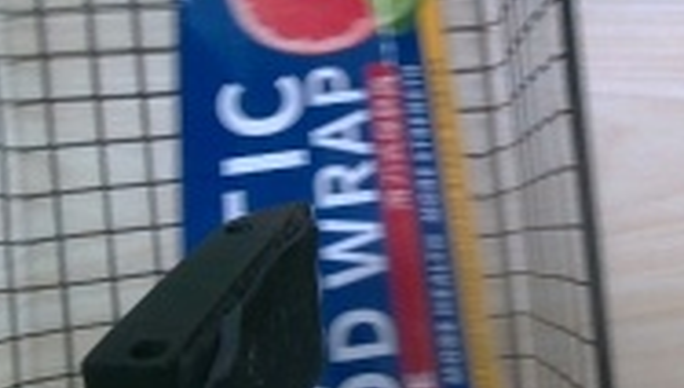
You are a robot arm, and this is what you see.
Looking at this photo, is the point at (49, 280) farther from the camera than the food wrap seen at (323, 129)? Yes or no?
yes

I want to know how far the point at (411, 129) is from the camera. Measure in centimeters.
Close to 14.1 cm.

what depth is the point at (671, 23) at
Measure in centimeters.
Approximately 24.4 cm.

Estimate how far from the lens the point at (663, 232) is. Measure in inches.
Estimated at 9.5 in.

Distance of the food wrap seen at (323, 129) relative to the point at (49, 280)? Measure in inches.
Estimated: 5.1 in.

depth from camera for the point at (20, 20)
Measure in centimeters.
Around 24.3 cm.

